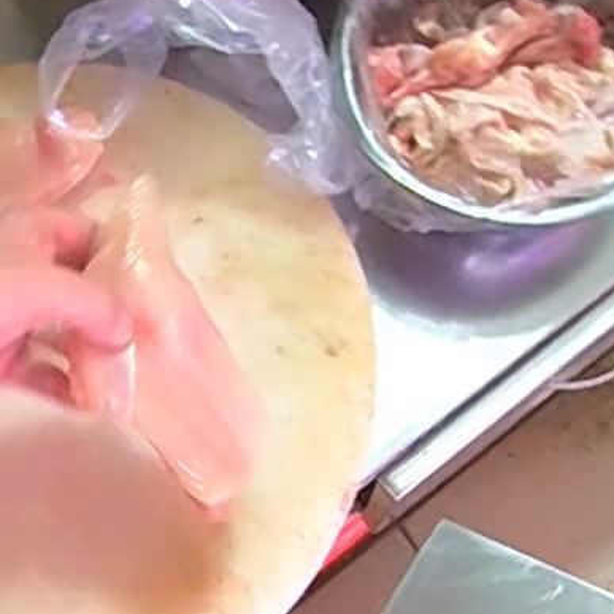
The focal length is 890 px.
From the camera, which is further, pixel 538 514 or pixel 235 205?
pixel 538 514

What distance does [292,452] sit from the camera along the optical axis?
49.2cm

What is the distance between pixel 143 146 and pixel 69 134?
54mm

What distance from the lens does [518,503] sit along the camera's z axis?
129.9 centimetres

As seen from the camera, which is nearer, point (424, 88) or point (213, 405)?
point (213, 405)

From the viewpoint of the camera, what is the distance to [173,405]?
38.8 cm

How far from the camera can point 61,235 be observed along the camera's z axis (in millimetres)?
391

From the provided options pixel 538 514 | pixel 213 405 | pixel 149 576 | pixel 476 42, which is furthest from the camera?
pixel 538 514

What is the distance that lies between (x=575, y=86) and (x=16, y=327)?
0.373 metres

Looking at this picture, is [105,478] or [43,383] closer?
[43,383]

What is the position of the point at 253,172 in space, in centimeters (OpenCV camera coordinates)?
(-3.4, -8.5, 56.2)

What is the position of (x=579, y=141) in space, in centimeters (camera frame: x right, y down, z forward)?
(15.8, -9.6, 53.1)

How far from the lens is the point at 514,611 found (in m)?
0.411

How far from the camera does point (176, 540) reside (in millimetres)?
475

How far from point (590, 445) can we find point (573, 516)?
0.358 feet

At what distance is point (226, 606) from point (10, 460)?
14.6 cm

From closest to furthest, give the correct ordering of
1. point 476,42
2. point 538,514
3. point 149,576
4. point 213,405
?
point 213,405, point 149,576, point 476,42, point 538,514

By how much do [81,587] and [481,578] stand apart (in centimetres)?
20.5

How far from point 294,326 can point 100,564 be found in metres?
0.171

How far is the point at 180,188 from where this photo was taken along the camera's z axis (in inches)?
22.17

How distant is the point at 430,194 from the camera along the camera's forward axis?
49.2 cm

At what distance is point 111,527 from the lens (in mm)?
476

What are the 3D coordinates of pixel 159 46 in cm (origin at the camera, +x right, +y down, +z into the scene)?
(-9.2, -16.1, 55.5)
